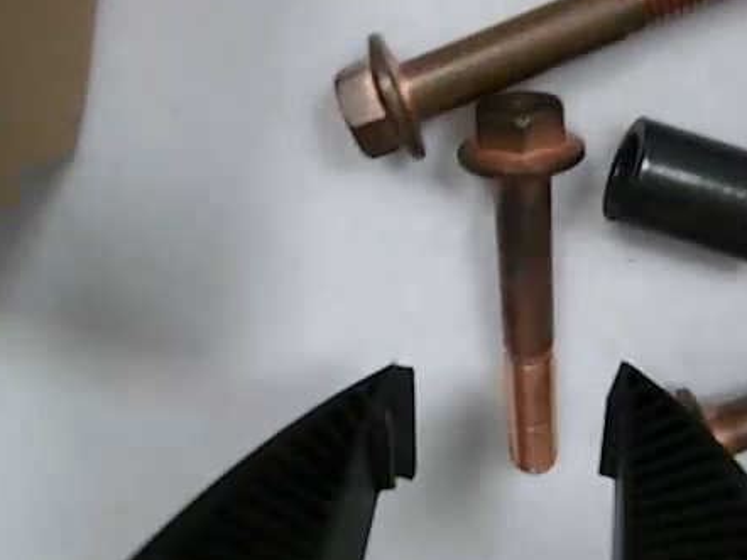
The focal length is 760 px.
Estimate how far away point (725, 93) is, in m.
0.13
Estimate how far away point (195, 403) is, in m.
0.16
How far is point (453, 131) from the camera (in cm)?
13.5
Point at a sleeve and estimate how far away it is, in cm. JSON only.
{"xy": [722, 193], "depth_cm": 12.1}
